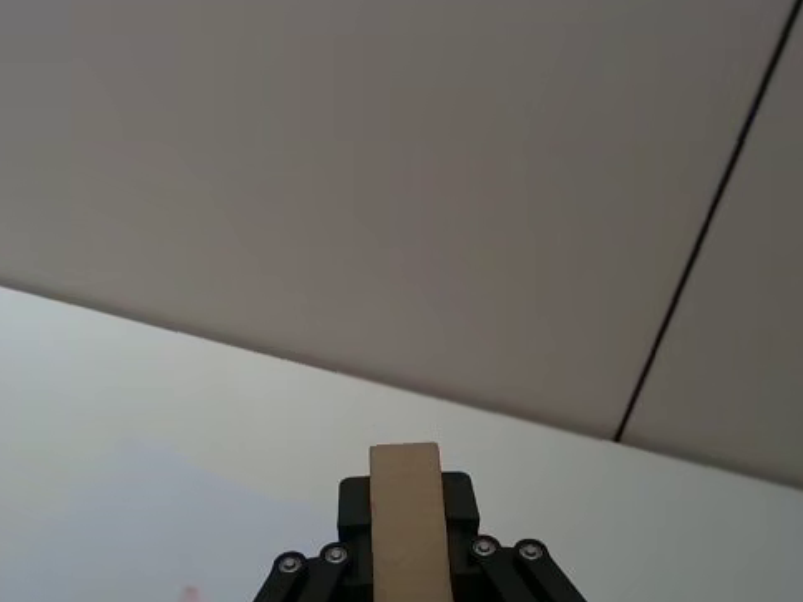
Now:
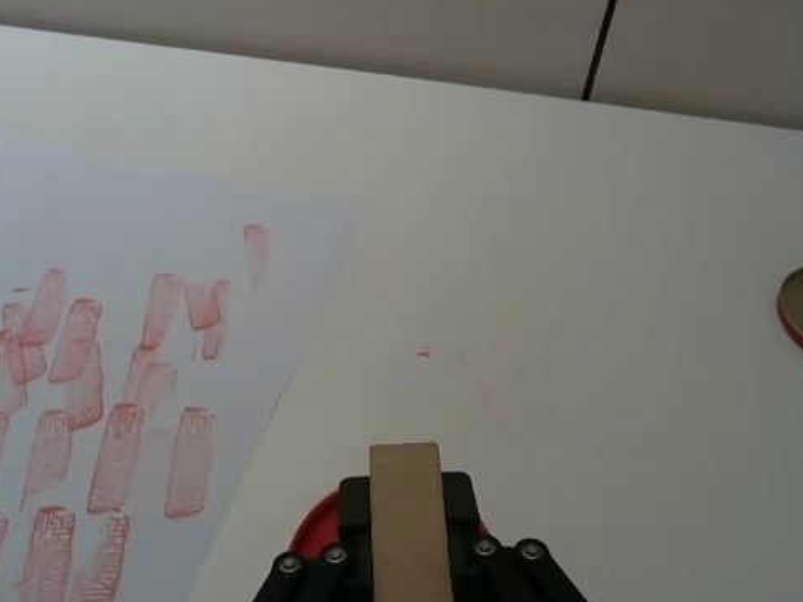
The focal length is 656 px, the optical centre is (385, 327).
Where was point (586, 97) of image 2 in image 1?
[617, 438]
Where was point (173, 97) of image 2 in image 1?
[284, 414]
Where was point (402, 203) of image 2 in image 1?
hidden
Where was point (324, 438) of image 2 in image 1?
out of view
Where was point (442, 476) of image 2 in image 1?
on the gripper
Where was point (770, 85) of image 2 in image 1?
[775, 450]
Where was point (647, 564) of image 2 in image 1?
out of view
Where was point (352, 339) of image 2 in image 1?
out of view
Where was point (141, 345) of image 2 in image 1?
out of view
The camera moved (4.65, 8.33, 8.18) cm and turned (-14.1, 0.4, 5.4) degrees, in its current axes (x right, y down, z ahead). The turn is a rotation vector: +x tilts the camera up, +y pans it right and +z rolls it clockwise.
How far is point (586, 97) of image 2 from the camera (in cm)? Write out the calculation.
Same point in image 1: (617, 438)
Lens distortion: small
With the camera's turn undone = (617, 438) rotated by (14.1, -0.4, -5.4) degrees = (612, 254)
Parallax in y = 254 - 97 = 157 px
Pixels from centre = 254 - 327 = -73 px
Depth = (focal length * move down - pixels from centre * move ahead) / parallax = (656 * 8.33 - (-73) * 8.18) / 157 = (5464.48 - (-597.14)) / 157 = 6061.62 / 157 = 38.6 cm
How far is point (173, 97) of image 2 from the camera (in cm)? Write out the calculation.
Same point in image 1: (284, 414)
Lens distortion: small
With the camera's turn undone = (284, 414) rotated by (14.1, -0.4, -5.4) degrees = (281, 261)
Parallax in y = 261 - 97 = 164 px
Pixels from centre = 261 - 327 = -66 px
Depth = (focal length * move down - pixels from centre * move ahead) / parallax = (656 * 8.33 - (-66) * 8.18) / 164 = (5464.48 - (-539.88)) / 164 = 6004.36 / 164 = 36.6 cm
